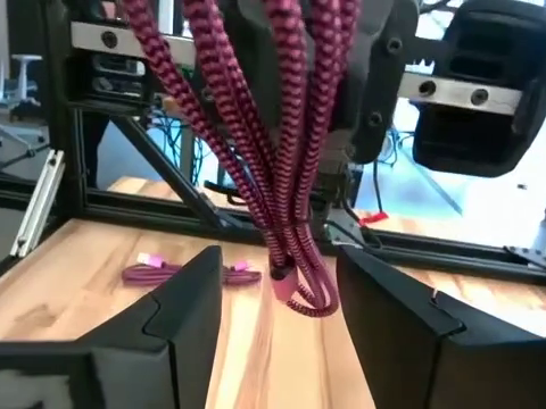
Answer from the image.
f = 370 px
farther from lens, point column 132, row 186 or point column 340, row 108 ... Point column 132, row 186
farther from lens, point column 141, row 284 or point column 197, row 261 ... Point column 141, row 284
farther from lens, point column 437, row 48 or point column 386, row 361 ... Point column 437, row 48
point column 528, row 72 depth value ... 0.142 meters
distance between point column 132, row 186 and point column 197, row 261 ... 0.622 meters
